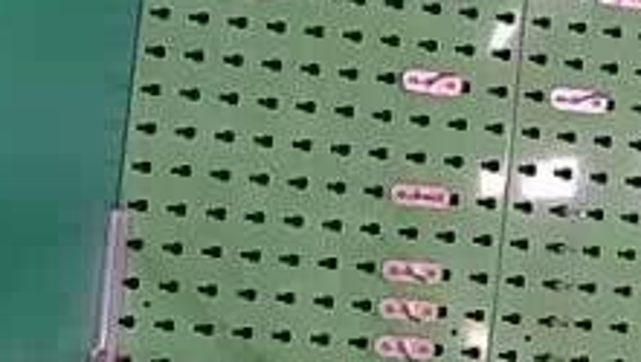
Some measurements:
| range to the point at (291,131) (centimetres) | 82 |
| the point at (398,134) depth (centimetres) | 82 |
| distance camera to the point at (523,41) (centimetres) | 81 |
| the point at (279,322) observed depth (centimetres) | 82 |
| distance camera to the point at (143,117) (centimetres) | 83 |
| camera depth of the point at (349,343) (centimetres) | 82 |
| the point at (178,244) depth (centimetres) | 83 |
